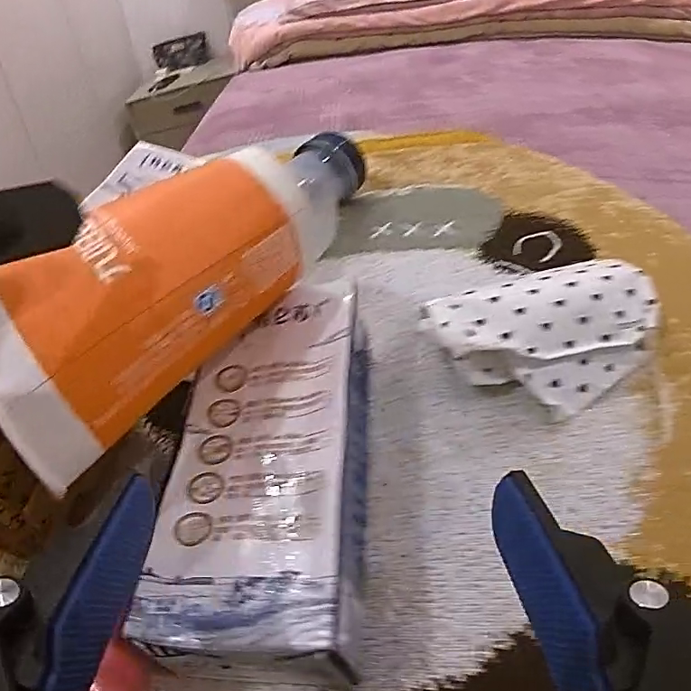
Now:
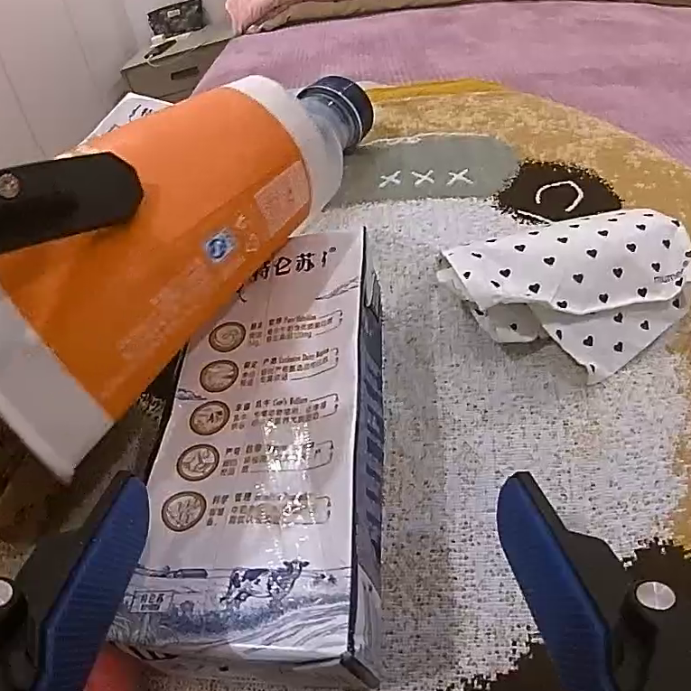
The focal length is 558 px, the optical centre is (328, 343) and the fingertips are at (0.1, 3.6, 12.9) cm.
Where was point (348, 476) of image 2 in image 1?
[335, 501]
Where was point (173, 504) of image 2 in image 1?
[184, 523]
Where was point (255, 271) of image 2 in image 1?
[251, 321]
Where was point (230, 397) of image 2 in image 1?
[234, 432]
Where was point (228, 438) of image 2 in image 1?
[231, 467]
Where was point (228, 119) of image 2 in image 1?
[220, 189]
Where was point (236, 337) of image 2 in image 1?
[238, 379]
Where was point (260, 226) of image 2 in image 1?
[249, 282]
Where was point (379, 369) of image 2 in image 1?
[366, 408]
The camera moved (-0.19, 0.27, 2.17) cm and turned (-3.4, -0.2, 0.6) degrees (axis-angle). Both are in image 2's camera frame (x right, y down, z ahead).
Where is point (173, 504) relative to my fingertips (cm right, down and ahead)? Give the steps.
In image 1: (184, 523)
Lens distortion: large, but it has little effect on this depth
Corrected for the turn = (184, 523) rotated by (3.4, 0.2, -0.6) degrees = (190, 488)
Disparity in x = 190 − 173 = 17 px
Pixels from centre = 190 − 328 = -138 px
Depth = (focal length × move right − pixels from centre × move ahead) ÷ disparity = (558 × (-0.19) − (-138) × 2.17) ÷ 17 = (-106.02 − (-299.46)) ÷ 17 = 193.44 ÷ 17 = 11.4 cm
Right of the camera ≈ -3.3 cm
Down from the camera ≈ 3.5 cm
Offset = (right, down, depth) − fingertips = (-3.3, 3.5, 11.4) − (0.1, 3.6, 12.9) = (-3.4, -0.1, -1.5) cm
Is that point where the fingertips would close? maybe
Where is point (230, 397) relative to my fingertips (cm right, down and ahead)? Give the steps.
In image 1: (234, 432)
Lens distortion: small
Corrected for the turn = (234, 432) rotated by (3.4, 0.2, -0.6) degrees = (237, 399)
Disparity in x = 237 − 230 = 7 px, too small to triangulate
Estimated depth ≈ 14.2 cm
Right of the camera = (x − centre x) × depth ÷ focal length = (230 − 328) × 14.2 ÷ 558 = -2.5 cm
Down from the camera = (y − centre y) × depth ÷ focal length = (397 − 343) × 14.2 ÷ 558 = 1.4 cm
Offset = (right, down, depth) − fingertips = (-2.5, 1.4, 14.2) − (0.1, 3.6, 12.9) = (-2.6, -2.2, 1.3) cm
Is that point where the fingertips would close? no
